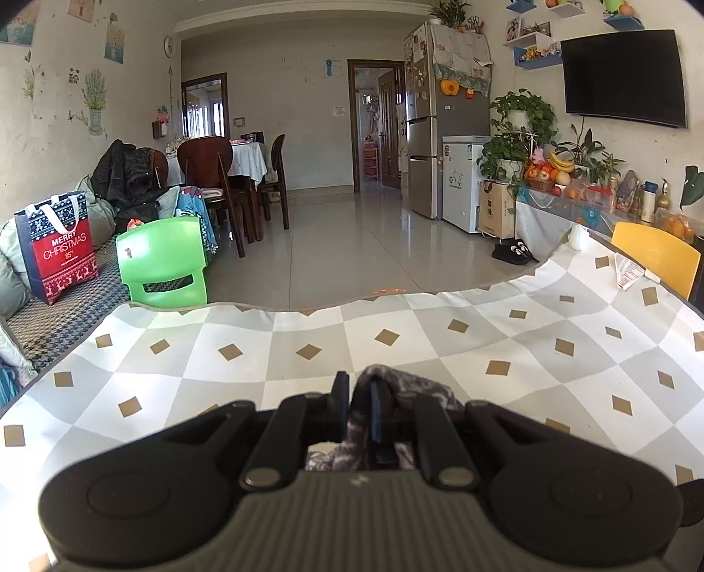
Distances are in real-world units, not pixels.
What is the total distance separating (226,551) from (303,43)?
5030mm

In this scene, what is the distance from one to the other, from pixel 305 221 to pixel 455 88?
1.811 metres

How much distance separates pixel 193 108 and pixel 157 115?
1755 millimetres

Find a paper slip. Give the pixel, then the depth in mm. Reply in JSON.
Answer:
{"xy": [627, 273], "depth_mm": 629}

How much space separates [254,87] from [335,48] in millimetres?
1253

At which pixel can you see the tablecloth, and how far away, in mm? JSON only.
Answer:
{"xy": [440, 352], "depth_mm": 649}

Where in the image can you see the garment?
[413, 389]

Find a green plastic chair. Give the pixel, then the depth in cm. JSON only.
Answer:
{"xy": [162, 263], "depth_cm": 80.1}

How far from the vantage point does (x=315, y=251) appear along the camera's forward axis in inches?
83.85

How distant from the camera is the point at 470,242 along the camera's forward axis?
85.46 inches

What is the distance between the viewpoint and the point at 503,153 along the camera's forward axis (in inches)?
71.06

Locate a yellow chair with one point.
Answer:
(655,260)

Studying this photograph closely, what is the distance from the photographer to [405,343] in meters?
0.680

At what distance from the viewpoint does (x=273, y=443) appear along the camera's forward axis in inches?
2.88

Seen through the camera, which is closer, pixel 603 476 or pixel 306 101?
pixel 603 476

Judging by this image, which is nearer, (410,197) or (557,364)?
(557,364)

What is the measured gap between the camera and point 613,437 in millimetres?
350

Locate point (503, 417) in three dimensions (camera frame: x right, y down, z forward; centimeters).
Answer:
(4.2, 3.3, 8.4)

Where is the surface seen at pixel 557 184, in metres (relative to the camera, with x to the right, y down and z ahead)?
(1.174, -0.705, 1.592)

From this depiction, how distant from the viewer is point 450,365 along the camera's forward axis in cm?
60.5

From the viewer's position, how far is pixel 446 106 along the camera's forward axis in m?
2.309

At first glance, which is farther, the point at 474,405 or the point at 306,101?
the point at 306,101
